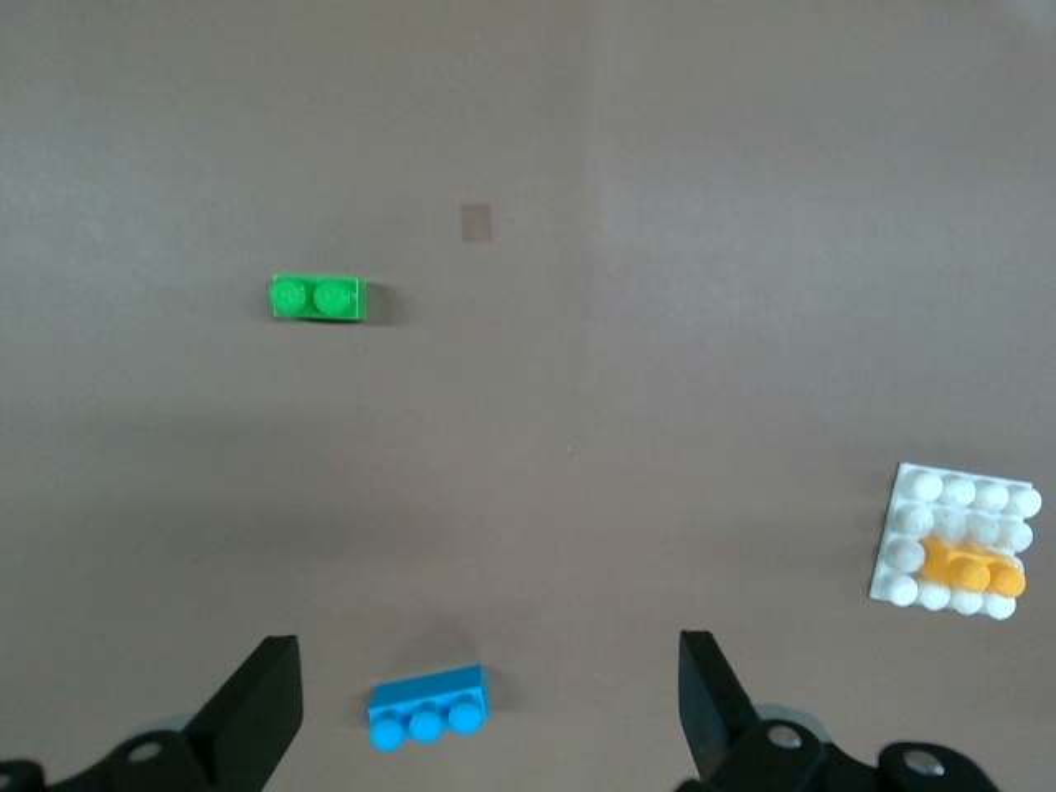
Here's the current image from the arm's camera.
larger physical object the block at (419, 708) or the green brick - the block
